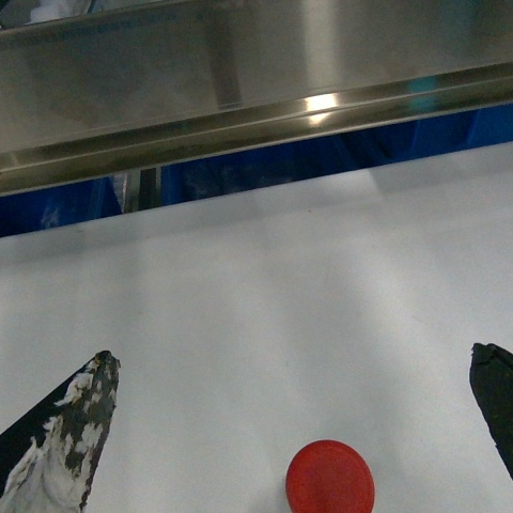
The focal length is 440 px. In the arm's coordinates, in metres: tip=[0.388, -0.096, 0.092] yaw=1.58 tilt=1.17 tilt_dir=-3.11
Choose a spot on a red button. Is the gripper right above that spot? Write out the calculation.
Red button: pixel (329, 480)
Spot straight below the gripper: (303, 466)
Error right in the picture ~ 0.011 m
Error up in the picture ~ -0.006 m
Picture right, in the arm's axes = (cos(yaw), sin(yaw)) = (cos(1.58), sin(1.58)) = (-0.009, 1.000)
Picture up, in the arm's axes = (-sin(yaw), cos(yaw)) = (-1.000, -0.009)
Move = error right * picture right + error up * picture up = 0.011 * (-0.009, 1.000) + (-0.006) * (-1.000, -0.009) = (0.006, 0.011) m
Target = tip + move = (0.388, -0.096) + (0.006, 0.011) = (0.394, -0.085) m
Length of the move = sqrt(0.006**2 + 0.011**2) = 0.013 m
Lined up (within 0.02 m)? 0.013 < 0.02, so yes
